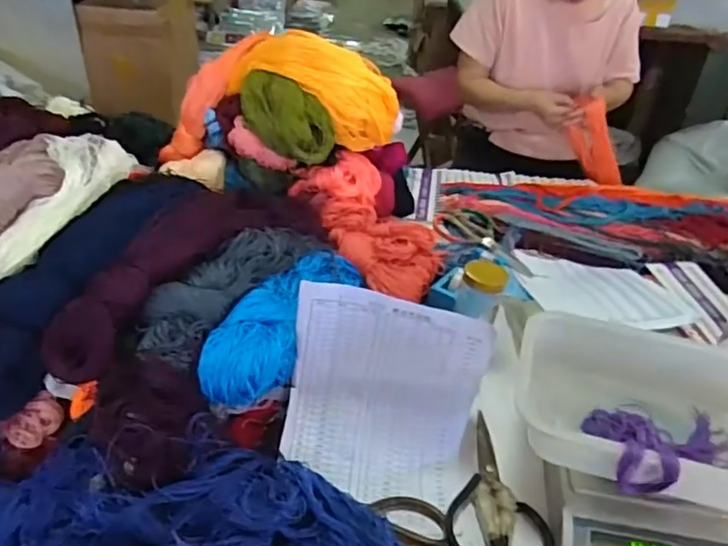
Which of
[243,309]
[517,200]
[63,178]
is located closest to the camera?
[243,309]

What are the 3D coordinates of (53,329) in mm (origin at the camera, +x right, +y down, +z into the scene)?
(-302, 55, 584)

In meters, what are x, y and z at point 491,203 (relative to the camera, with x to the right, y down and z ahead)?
(0.262, -0.143, 1.220)

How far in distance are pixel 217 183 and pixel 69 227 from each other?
320mm

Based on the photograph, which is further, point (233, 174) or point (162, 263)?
point (233, 174)

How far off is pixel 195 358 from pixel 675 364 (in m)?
0.558

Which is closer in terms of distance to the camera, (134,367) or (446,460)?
(134,367)

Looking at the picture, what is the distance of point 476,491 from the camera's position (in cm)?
65.6

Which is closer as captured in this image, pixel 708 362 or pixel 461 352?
pixel 461 352

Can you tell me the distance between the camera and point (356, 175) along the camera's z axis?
1.002 meters

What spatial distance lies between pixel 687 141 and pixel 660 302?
1.968 metres

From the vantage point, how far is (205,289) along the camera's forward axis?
64.5cm

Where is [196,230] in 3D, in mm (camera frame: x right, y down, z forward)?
(-207, -53, 739)

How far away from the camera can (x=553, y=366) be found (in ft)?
2.325

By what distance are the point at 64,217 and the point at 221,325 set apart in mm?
241

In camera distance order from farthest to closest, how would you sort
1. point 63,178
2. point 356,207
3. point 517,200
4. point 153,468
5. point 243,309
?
point 517,200 → point 356,207 → point 63,178 → point 243,309 → point 153,468

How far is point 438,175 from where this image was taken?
138.3 cm

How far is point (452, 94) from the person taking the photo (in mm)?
2580

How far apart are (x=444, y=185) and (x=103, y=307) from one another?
0.865m

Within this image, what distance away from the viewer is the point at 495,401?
792 mm

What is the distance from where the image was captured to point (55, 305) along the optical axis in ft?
1.922

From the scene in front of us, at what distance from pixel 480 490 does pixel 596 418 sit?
152mm

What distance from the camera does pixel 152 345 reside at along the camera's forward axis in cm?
59.4
